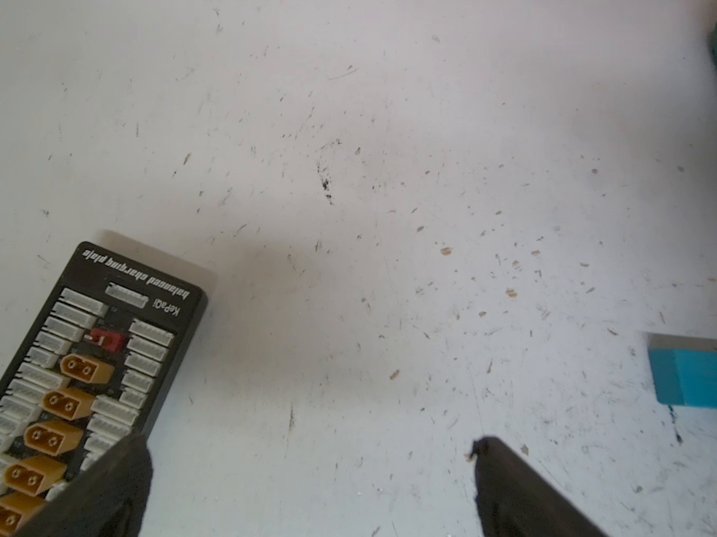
How far do the fingertips need to slide left or right to match up with the teal-blue block @ [701, 380]?
Right 8.7 in.
Would the hand remain short of the teal-blue block @ [701, 380] following a 2 in forward move along its axis?
Yes.
